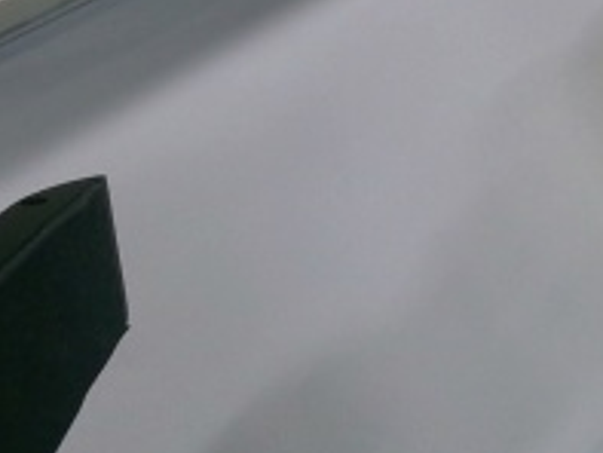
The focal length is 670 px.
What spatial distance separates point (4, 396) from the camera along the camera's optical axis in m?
0.076

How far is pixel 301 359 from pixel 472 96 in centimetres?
9.5

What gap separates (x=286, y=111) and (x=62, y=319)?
0.378ft

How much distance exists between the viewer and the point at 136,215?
0.174 m

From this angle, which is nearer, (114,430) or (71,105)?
(114,430)

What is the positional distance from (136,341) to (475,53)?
131 mm

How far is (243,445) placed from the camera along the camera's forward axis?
0.142m

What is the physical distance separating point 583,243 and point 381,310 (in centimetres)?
5.7

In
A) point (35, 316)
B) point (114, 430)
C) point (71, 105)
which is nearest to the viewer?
point (35, 316)

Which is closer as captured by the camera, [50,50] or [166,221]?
[166,221]

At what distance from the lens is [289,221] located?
17.2cm

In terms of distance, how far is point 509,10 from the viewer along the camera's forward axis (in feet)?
0.700

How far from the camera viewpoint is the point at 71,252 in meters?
0.092

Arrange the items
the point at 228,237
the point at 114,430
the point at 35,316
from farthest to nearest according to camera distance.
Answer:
1. the point at 228,237
2. the point at 114,430
3. the point at 35,316

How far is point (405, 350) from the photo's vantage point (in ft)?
0.501

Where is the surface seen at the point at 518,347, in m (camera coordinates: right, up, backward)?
(0.051, -0.028, -0.152)

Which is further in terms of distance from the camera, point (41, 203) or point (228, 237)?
point (228, 237)

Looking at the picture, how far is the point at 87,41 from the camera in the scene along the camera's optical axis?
20.8cm

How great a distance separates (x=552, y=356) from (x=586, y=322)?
0.043 feet

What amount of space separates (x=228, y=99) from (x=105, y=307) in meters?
0.105

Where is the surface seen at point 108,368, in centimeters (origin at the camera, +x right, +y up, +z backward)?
(-4.3, -3.2, -15.3)

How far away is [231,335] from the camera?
6.13 inches

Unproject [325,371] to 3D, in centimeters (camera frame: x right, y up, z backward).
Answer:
(0.6, -3.3, -15.1)
